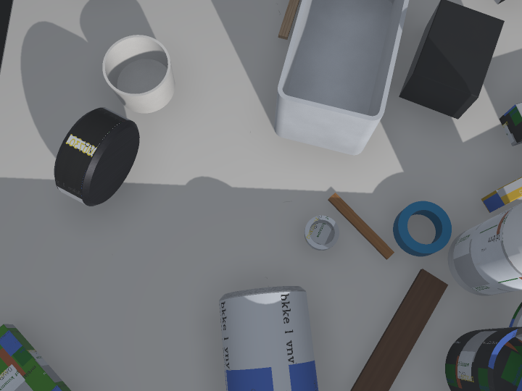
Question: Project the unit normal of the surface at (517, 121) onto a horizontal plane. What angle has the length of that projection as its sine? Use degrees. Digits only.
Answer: 90

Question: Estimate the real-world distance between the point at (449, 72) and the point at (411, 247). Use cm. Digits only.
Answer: 17

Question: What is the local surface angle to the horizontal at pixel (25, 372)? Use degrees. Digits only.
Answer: 0

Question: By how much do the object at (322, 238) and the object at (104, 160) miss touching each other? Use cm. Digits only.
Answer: 17

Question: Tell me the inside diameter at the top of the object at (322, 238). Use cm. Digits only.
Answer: 2

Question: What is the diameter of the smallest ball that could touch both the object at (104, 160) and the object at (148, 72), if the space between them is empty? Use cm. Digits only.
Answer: 2

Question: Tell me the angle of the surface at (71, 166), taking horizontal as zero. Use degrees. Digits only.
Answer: 33

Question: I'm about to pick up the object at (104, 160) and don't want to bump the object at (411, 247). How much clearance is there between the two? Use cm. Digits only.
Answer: 25

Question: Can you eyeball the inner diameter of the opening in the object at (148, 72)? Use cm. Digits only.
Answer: 6

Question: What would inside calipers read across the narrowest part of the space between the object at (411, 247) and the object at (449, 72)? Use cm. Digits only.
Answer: 10

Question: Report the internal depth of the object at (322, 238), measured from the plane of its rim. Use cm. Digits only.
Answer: 1

